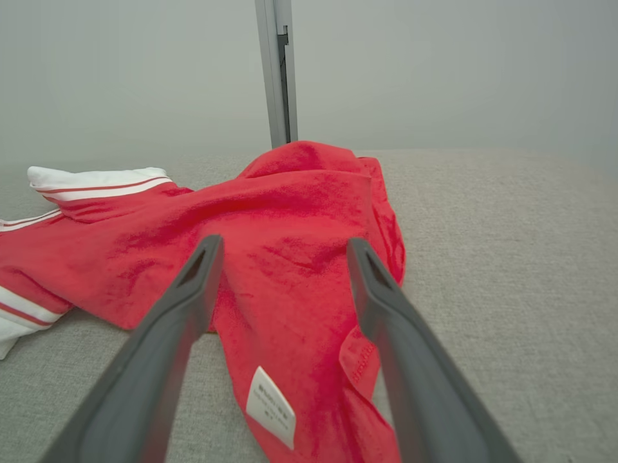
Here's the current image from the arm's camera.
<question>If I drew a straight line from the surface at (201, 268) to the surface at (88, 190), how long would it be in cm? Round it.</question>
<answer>Straight-line distance, the surface at (201, 268) to the surface at (88, 190): 28 cm.</answer>
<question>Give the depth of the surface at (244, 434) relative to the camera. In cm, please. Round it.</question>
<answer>The range from the camera to the surface at (244, 434) is 15 cm.</answer>
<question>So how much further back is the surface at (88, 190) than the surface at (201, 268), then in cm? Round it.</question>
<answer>Behind the surface at (201, 268), at a greater camera distance, sits the surface at (88, 190), by 21 cm.</answer>
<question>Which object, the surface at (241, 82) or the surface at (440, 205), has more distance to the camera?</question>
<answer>Comparing the surface at (241, 82) with the surface at (440, 205), the object at greater depth is the surface at (241, 82).</answer>
